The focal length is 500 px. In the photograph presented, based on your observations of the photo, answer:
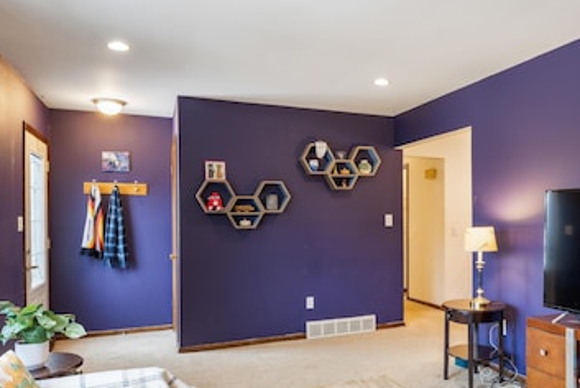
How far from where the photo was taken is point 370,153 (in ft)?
18.0

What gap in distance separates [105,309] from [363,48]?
13.3 feet

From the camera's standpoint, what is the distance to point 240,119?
5.14 meters

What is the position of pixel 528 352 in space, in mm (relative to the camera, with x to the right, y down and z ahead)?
(1478, 982, 2835)

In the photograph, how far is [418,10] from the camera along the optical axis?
2799 millimetres

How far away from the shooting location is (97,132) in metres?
5.85

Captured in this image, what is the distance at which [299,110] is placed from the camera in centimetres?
532

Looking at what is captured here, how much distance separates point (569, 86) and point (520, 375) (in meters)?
2.14

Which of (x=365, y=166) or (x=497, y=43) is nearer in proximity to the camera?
(x=497, y=43)

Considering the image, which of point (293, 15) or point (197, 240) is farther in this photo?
point (197, 240)

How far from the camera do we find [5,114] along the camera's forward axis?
4.06m

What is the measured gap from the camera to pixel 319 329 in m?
5.15

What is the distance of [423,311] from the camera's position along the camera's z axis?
6.52m

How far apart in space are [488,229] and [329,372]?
1.72 metres

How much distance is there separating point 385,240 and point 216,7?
131 inches

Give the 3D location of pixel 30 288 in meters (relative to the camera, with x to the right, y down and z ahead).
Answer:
(-2.23, 0.85, 4.74)

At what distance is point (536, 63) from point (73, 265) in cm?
494

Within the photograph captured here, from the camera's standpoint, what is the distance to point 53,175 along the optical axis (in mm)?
5702

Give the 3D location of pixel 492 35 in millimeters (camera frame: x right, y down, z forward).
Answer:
(1299, -1015, 3094)

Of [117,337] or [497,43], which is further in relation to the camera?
[117,337]

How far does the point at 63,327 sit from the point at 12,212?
6.45ft
